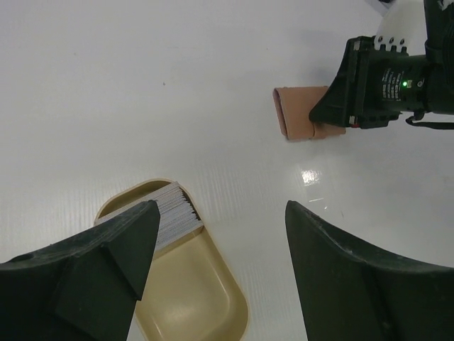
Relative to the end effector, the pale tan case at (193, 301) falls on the left.
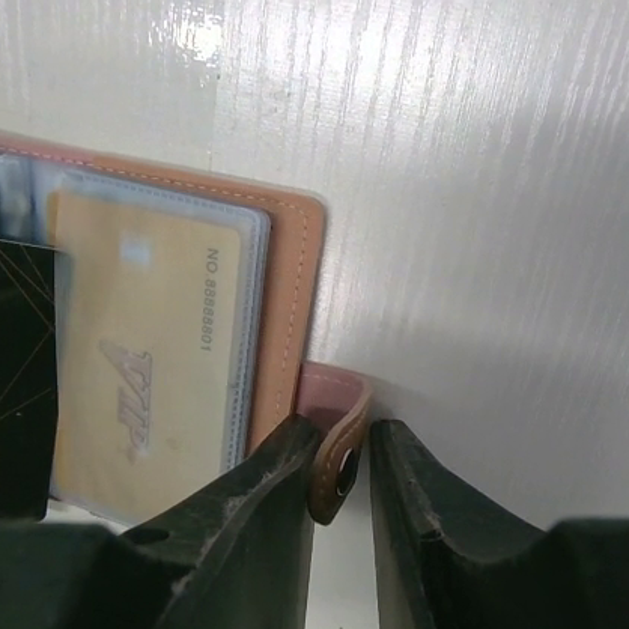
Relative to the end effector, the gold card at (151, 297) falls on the left.
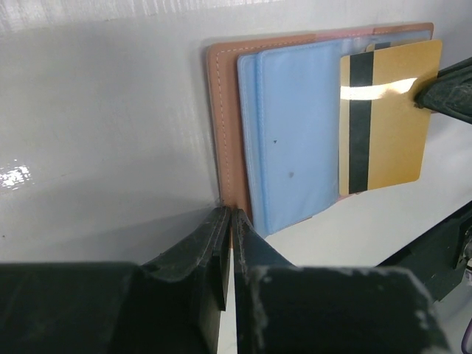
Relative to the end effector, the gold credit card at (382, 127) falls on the right.
